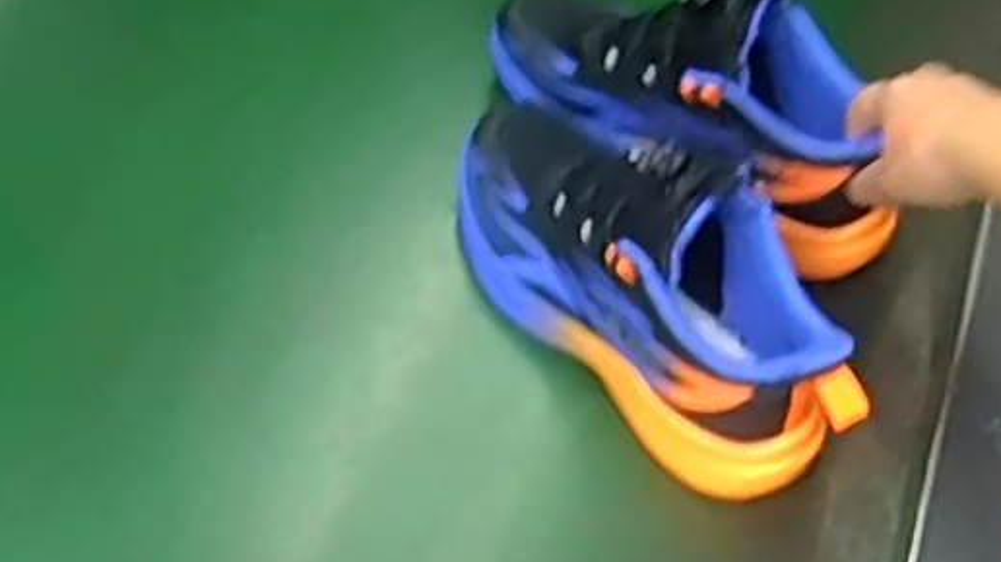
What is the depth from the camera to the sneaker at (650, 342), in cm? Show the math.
Opposite edges: (491, 106), (839, 433)
Physical size across the line of sight ≈ 22.7 cm
Size in the image = sqrt((839 - 491)^2 + (433 - 106)^2) = 478 px
Focal length ≈ 1220 px
Depth = focal length * physical size / size in the image = 1220 * 22.7 / 478 = 57.9 cm
